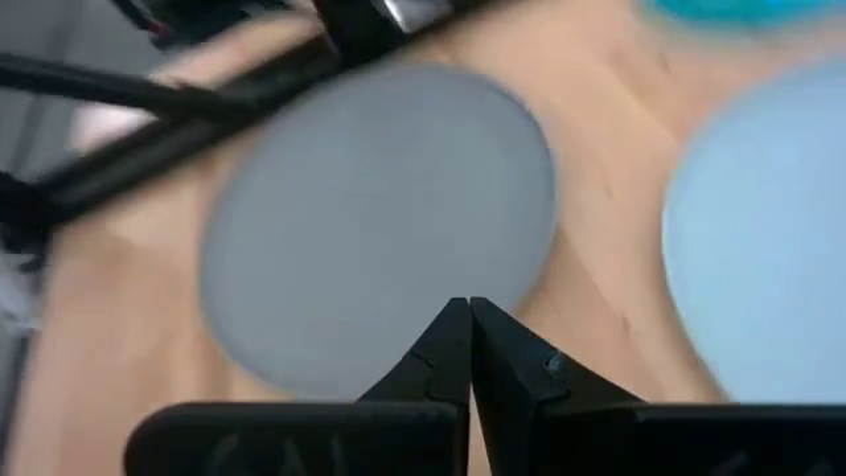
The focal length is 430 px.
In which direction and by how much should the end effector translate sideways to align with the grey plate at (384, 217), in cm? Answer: left: 3.8 cm
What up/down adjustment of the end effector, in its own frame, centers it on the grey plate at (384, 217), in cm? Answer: down: 3.5 cm
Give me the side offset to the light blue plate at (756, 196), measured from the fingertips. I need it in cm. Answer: right: 16.5 cm
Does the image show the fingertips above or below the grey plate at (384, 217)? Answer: below
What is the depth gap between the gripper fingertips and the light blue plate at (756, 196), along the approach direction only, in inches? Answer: 4.8 in
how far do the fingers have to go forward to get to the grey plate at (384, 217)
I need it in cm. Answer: 19.2 cm
